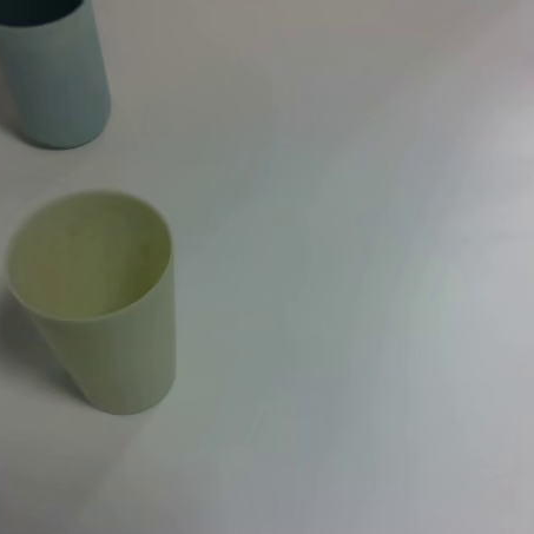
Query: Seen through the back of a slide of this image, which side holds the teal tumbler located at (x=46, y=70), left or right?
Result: right
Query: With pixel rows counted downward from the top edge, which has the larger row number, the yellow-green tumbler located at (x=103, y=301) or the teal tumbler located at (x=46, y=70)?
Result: the yellow-green tumbler
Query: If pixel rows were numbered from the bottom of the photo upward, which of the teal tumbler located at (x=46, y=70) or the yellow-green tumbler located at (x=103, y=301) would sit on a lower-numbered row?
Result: the yellow-green tumbler
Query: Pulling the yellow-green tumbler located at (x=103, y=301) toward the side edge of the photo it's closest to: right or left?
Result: left
